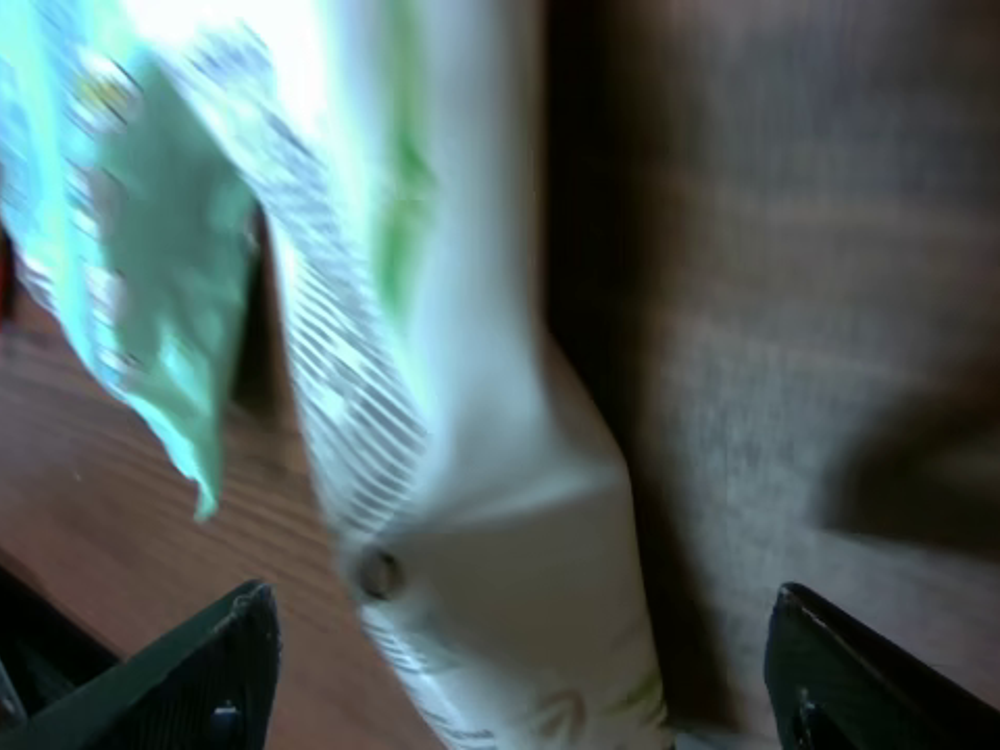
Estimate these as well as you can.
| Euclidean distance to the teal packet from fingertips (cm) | 9.7 |
